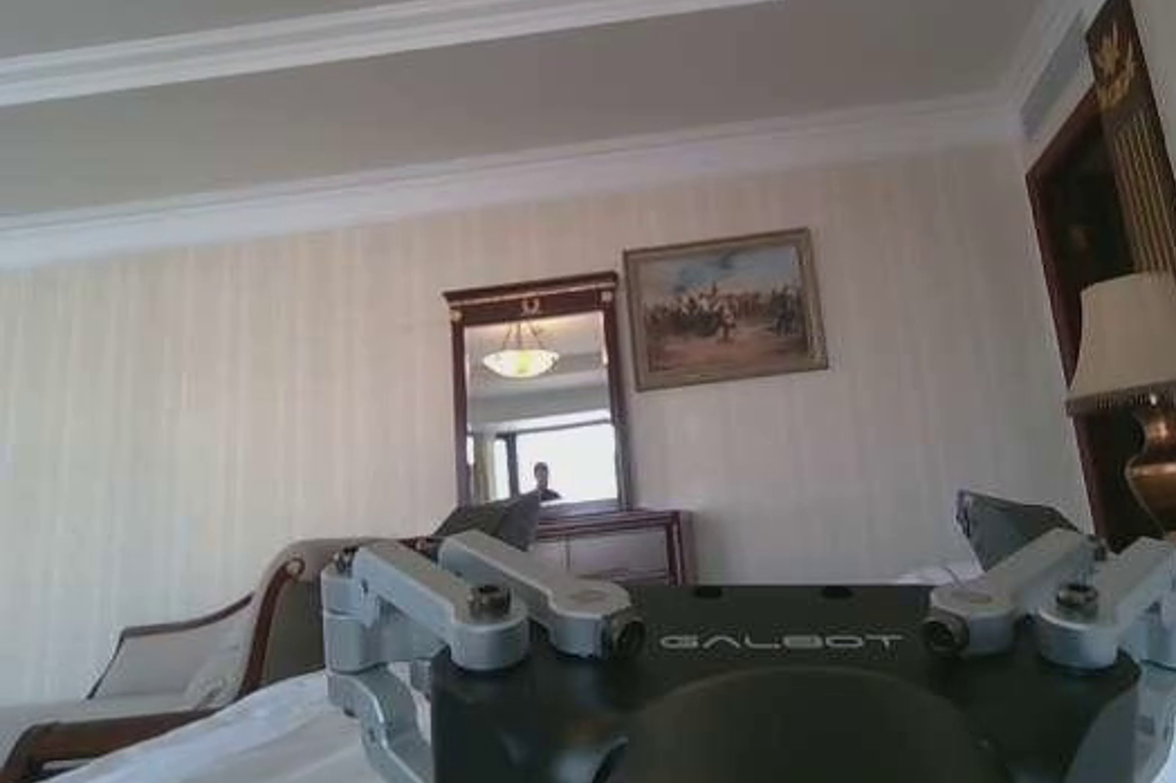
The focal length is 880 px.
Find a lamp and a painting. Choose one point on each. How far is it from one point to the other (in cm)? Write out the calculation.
Lamp: at (1156, 380), depth ≈ 208.3 cm
Painting: at (723, 308), depth ≈ 366.6 cm
Difference in the image plane ≈ 101.7 cm
Depth difference = 366.6 − 208.3 = 158.3 cm
Straight-line distance = √(difference in the image plane² + depth difference²) = √(101.7² + 158.3²) = 188.2 cm
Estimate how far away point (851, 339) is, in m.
3.605
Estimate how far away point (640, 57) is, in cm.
319.3
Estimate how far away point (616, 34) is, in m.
3.025
